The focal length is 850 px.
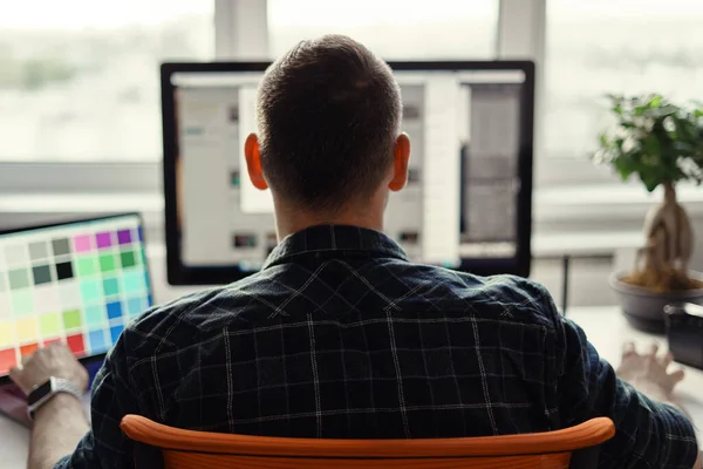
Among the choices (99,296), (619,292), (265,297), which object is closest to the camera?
(265,297)

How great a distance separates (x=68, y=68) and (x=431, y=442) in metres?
1.57

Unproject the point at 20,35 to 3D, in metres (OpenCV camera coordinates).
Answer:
(-0.75, -0.45, 1.93)

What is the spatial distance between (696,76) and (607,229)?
0.52 m

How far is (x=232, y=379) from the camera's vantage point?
0.78 meters

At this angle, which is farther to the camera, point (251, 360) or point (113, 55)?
point (113, 55)

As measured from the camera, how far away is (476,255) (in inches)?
56.7

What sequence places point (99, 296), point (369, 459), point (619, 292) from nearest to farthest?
point (369, 459) → point (99, 296) → point (619, 292)

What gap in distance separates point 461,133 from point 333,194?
1.93 feet

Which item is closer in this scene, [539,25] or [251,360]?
[251,360]

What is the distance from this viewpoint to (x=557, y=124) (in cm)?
209

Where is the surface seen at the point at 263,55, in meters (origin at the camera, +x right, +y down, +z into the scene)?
(-0.20, -0.40, 1.89)

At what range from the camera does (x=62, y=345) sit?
4.11 ft

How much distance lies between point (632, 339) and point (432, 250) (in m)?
0.41

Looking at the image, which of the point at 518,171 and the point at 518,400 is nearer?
the point at 518,400

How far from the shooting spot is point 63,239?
50.6 inches

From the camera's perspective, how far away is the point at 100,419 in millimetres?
818

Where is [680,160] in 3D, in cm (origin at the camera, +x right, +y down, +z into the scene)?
(60, -14, 155)

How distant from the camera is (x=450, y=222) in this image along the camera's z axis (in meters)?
1.42

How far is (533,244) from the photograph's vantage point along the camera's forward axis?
1.83 metres

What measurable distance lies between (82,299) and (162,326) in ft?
1.79

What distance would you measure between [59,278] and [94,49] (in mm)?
839

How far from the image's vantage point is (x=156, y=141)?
2014mm
